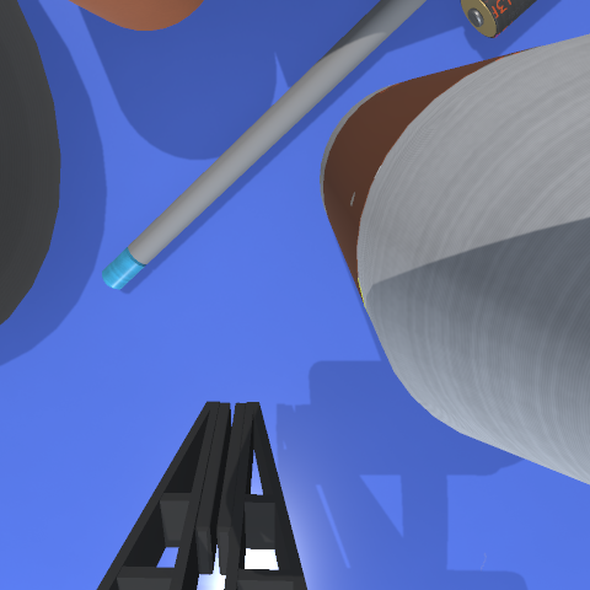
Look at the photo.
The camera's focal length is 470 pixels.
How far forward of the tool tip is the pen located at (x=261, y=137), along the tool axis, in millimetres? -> Around 54mm.
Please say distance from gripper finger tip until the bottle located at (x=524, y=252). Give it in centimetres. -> Around 7.7cm.
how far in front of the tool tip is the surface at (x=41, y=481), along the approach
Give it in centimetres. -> Around 5.5cm.
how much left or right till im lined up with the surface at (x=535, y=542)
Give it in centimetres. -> Right: 11.4cm.
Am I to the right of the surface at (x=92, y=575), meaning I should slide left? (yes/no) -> Yes.
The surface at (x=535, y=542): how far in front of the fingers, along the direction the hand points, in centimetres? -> Around 5.4cm.
